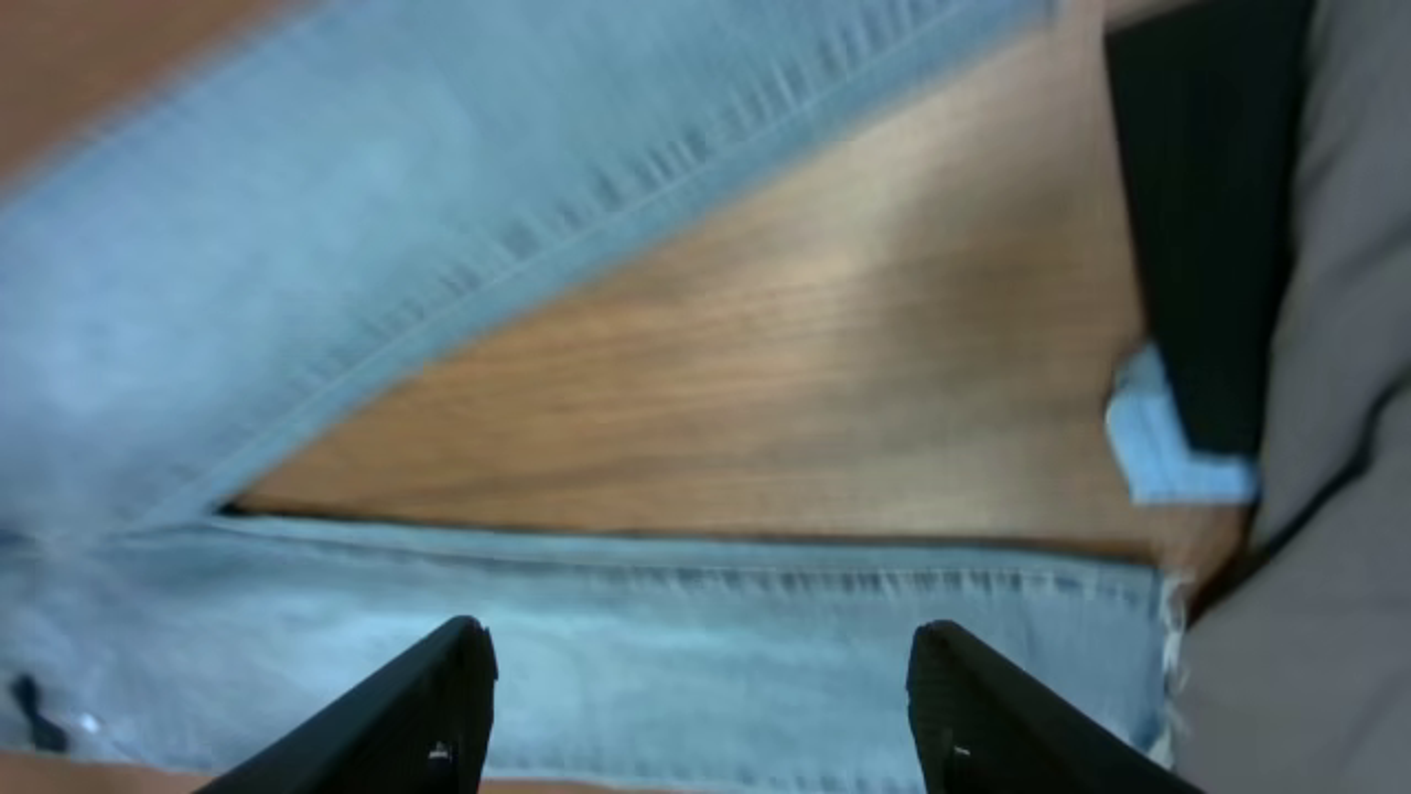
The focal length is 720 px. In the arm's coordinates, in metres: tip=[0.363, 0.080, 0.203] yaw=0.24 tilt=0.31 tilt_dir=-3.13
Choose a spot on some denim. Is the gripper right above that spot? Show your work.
Denim: pixel (702, 658)
Going straight down, the gripper lands at: (861, 298)
Gap right in the picture ≈ -0.067 m
Gap up in the picture ≈ -0.198 m
Picture right, in the arm's axes = (cos(yaw), sin(yaw)) = (cos(0.24), sin(0.24)) = (0.971, 0.238)
Picture up, in the arm's axes = (-sin(yaw), cos(yaw)) = (-0.238, 0.971)
Move = gap right × picture right + gap up × picture up = -0.067 × (0.971, 0.238) + (-0.198) × (-0.238, 0.971) = (-0.018, -0.208) m
Goal = tip + move = (0.363, 0.080) + (-0.018, -0.208) = (0.345, -0.128) m
Length of the move = √((-0.018)² + (-0.208)²) = 0.209 m
Lined up (within 0.02 m)? 0.209 ≥ 0.02, so no
